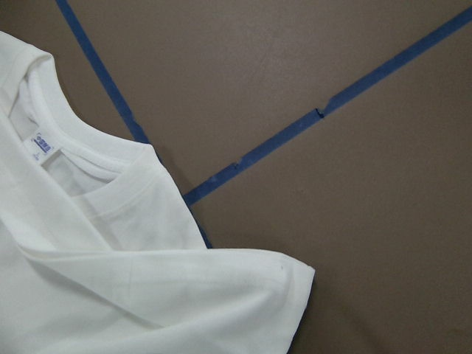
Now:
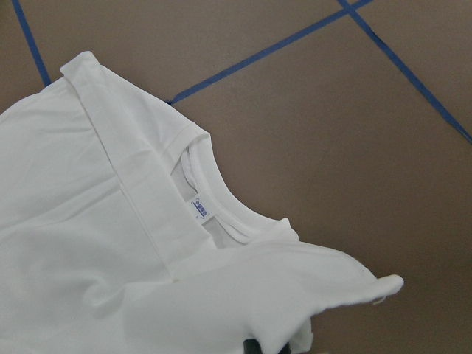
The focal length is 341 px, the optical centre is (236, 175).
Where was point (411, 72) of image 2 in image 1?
out of view
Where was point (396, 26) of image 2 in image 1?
out of view
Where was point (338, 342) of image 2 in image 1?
out of view
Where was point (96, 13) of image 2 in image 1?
out of view
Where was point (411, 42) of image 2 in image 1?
out of view
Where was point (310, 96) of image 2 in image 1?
out of view
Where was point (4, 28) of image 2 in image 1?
out of view
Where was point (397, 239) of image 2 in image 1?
out of view
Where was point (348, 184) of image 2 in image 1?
out of view
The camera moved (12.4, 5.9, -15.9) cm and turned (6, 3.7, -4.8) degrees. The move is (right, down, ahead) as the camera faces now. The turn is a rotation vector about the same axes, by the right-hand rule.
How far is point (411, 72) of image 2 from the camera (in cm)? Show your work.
Match in image 1: out of view, so can't triangulate
Depth by eye: about 41.3 cm
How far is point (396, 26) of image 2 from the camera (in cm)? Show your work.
Match in image 1: out of view, so can't triangulate
Depth by eye: about 44.0 cm
